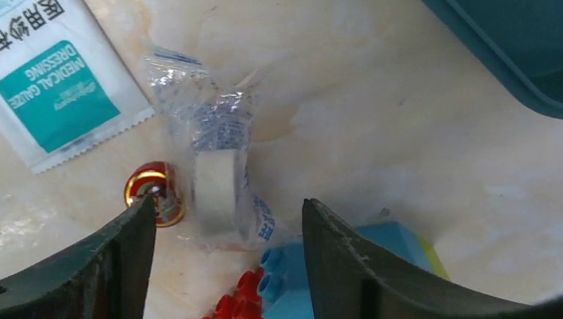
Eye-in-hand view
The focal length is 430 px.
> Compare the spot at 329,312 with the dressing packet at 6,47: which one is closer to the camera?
the spot at 329,312
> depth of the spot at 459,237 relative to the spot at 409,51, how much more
3.0 centimetres
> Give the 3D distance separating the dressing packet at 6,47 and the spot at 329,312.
13.7 centimetres
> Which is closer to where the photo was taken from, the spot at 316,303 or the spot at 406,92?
the spot at 316,303
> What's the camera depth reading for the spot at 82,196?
16.9 centimetres
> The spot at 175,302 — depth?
19.1 centimetres
